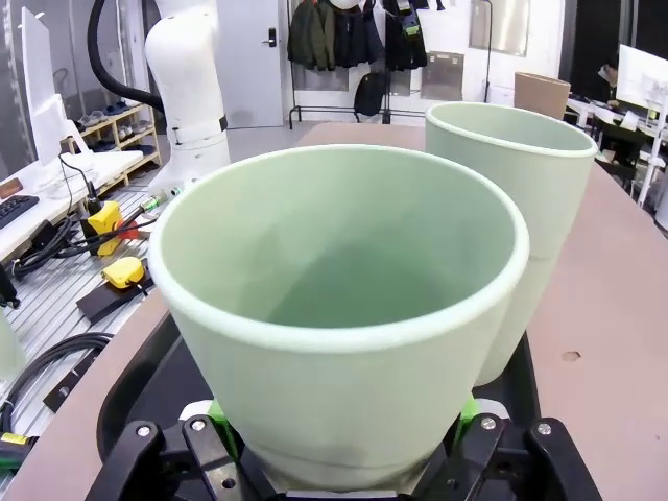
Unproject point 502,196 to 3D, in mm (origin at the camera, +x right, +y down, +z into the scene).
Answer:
(40, -16, 84)

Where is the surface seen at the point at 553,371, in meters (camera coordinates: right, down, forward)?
(0.156, 0.076, 0.233)

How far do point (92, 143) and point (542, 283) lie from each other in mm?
3264

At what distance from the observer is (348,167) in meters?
0.113

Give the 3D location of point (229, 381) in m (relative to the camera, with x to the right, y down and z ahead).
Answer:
(-0.020, 0.021, 0.065)

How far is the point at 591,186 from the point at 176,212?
2.069 feet

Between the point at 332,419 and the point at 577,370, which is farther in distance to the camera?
the point at 577,370

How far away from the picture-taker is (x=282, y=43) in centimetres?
339.3

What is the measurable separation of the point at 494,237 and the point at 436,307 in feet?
0.119

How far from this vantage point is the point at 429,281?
11.6 centimetres

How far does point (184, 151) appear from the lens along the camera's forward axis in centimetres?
61.7

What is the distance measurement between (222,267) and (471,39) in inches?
156.01

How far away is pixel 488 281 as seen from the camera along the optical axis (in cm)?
8.7

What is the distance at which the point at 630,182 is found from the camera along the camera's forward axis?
2115 mm

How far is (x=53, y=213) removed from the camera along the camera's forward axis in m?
0.657

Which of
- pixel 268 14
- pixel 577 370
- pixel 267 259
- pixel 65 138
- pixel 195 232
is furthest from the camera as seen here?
pixel 268 14

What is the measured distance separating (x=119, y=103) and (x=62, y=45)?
796 millimetres

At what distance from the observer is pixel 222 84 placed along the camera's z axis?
12.166ft

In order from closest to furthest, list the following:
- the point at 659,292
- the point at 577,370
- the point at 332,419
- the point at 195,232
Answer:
the point at 332,419 → the point at 195,232 → the point at 577,370 → the point at 659,292

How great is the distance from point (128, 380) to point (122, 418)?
0.027 metres

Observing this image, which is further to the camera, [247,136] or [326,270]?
[247,136]

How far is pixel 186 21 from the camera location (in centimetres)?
47.4
